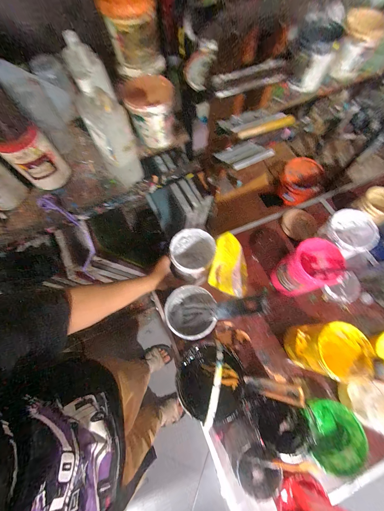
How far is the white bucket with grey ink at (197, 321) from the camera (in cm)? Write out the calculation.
Edge pixels: (190, 284), (190, 341)
True span ≈ 12.0 cm
Span in pixels = 341 − 284 = 57 px
Focal length ≈ 200 px
Distance from the camera = focal length × true span ÷ span in pixels = 200 × 12.0 ÷ 57 = 42.1 cm
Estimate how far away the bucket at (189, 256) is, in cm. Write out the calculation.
Edge pixels: (192, 228), (192, 284)
True span ≈ 13.5 cm
Span in pixels = 284 − 228 = 56 px
Distance from the camera = focal length × true span ÷ span in pixels = 200 × 13.5 ÷ 56 = 48.2 cm
